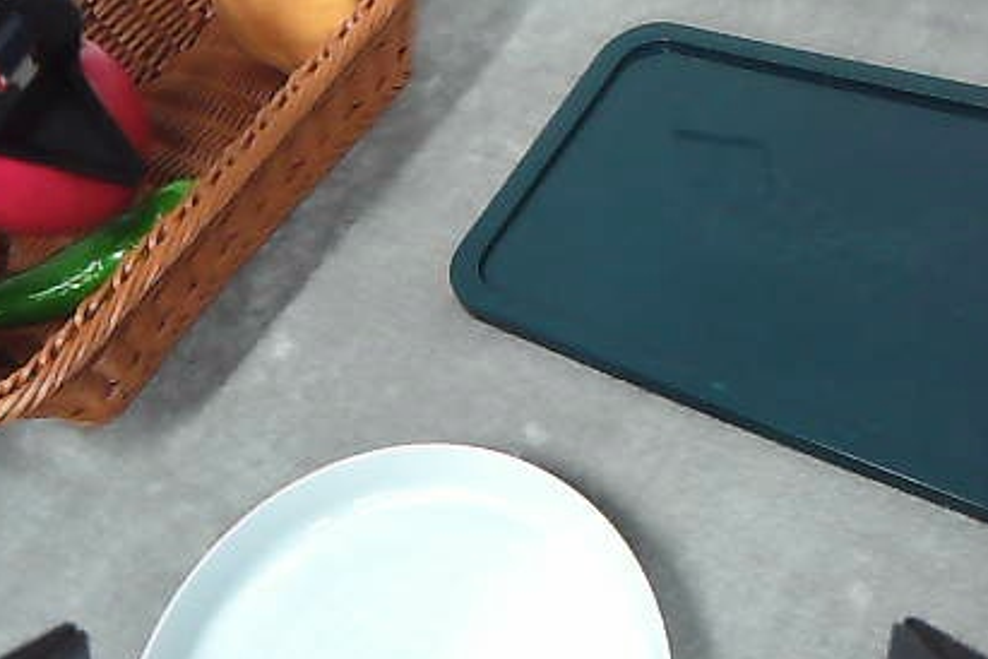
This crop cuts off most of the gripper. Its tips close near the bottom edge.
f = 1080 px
### How far from the tips of my gripper is the green vegetable seen at (44, 292)? I need it in centimetres. No need to be exact.
Around 39 cm.

### Between the wicker basket seen at (258, 135) and the dark tray seen at (957, 289), which sits closer to the tool tip?
The dark tray.

### Left or right of the gripper: the tomato seen at (18, 196)?
Left.

### How much reach is still needed along the approach axis to get level with the tomato seen at (18, 196)? I need it in centimetres. No need to be exact.
Around 36 cm.

